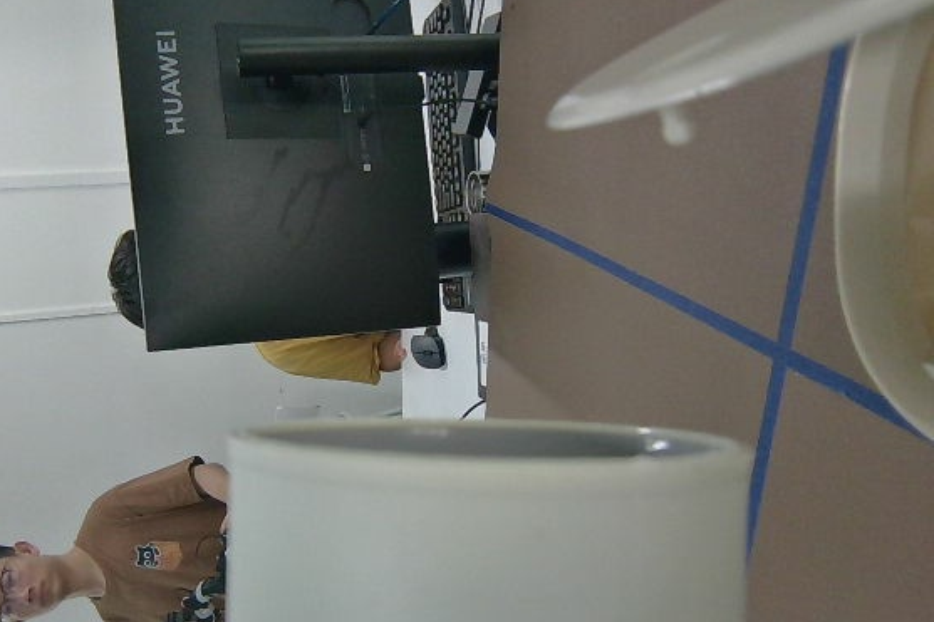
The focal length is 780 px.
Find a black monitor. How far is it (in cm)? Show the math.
Pixel: (282, 173)
Opposite edges: (128, 153), (423, 126)
Size in pixels = √((423 - 128)² + (153 - 126)²) = 296 px
True size ≈ 31.5 cm
Distance = focal length × true size / size in pixels = 780 × 31.5 / 296 = 83.0 cm
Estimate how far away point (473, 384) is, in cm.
118.9
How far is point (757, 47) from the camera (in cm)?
39.6
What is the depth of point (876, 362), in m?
0.196
